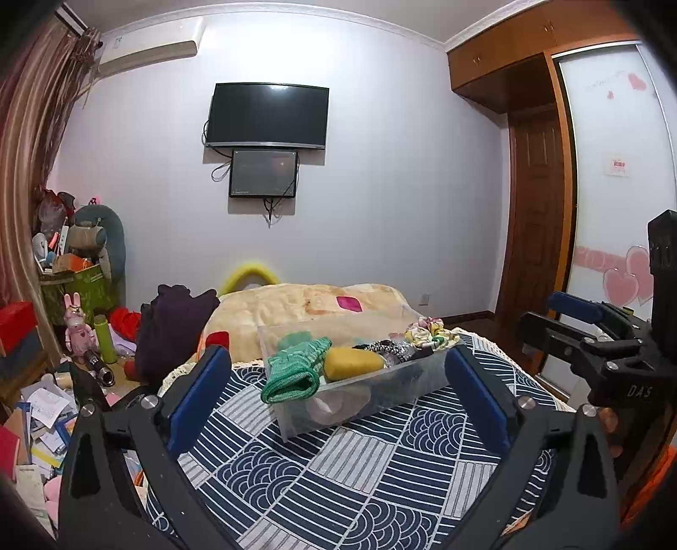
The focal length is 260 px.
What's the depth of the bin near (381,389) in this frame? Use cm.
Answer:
~28.1 cm
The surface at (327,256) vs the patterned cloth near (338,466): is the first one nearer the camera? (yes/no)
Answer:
no
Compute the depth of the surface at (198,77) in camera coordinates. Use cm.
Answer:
~115.1 cm
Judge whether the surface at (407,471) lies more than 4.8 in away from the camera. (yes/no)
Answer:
yes
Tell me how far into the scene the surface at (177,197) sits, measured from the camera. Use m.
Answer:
~1.327 m
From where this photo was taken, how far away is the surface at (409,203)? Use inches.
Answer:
~70.4 in
